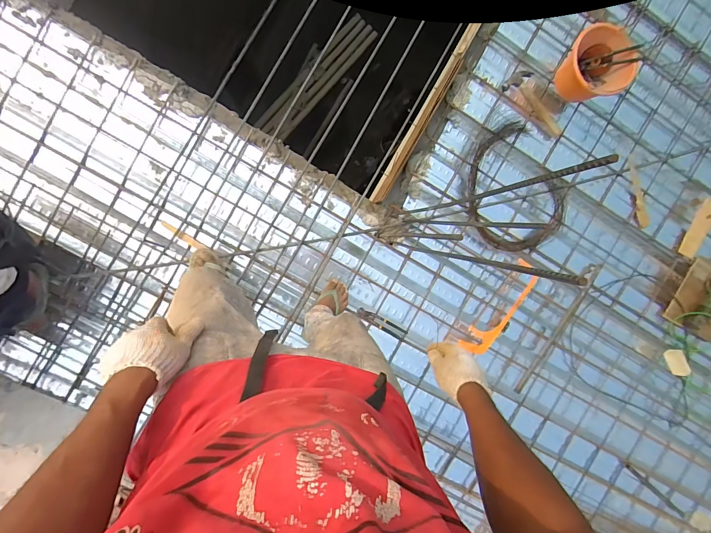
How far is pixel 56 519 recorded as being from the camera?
312 mm

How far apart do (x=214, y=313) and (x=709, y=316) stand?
7.161 feet

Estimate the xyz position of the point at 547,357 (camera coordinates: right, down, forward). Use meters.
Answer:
(0.857, 0.406, 1.550)

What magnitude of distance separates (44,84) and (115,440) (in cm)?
146.7

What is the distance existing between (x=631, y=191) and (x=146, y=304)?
2136 mm

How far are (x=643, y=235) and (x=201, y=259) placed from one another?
1898 millimetres

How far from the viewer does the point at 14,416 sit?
121.5 cm

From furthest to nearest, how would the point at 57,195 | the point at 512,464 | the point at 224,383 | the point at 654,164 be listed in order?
the point at 654,164
the point at 57,195
the point at 224,383
the point at 512,464

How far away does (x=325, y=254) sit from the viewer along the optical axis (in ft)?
4.589

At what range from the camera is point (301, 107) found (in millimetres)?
1568

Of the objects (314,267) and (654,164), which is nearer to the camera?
(314,267)

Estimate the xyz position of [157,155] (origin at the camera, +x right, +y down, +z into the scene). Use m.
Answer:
(-0.735, -0.413, 1.291)

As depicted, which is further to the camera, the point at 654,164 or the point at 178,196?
the point at 654,164

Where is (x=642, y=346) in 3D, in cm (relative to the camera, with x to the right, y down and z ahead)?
(139.8, 38.9, 169.0)

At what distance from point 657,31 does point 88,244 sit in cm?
258.1

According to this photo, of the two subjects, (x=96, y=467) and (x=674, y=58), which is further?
(x=674, y=58)

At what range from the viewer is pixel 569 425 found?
159.0 centimetres

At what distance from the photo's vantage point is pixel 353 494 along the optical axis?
0.249 metres

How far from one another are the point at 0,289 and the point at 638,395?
2.525 meters

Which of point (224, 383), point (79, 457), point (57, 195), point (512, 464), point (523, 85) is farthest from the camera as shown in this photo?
point (523, 85)

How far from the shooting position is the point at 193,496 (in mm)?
252

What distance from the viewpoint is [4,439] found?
1.170 meters

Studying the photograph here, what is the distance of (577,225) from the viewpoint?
1.619 meters
